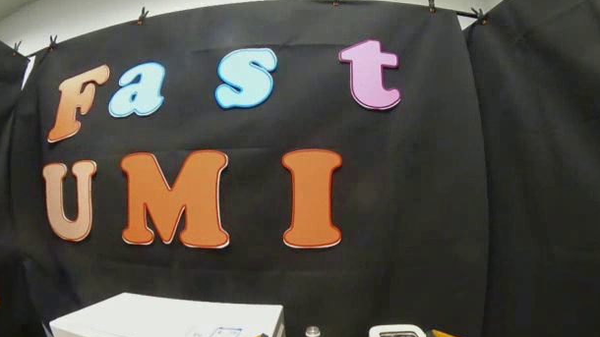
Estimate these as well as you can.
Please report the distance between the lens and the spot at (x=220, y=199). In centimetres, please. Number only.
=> 90.6
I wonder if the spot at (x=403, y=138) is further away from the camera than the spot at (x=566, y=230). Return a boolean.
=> True
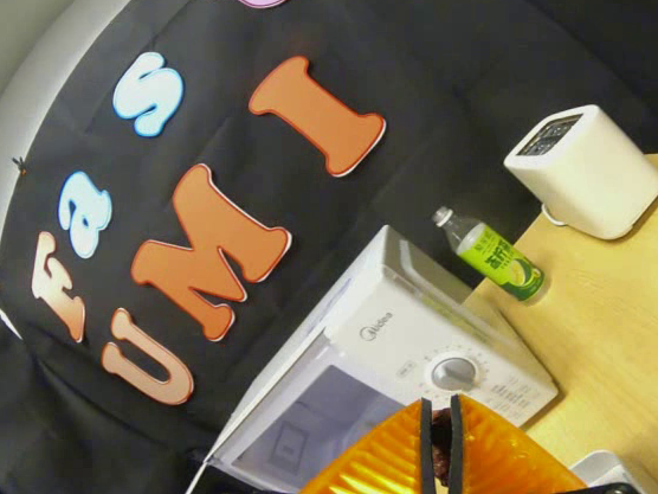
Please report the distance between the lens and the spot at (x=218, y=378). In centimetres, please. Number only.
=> 97.5
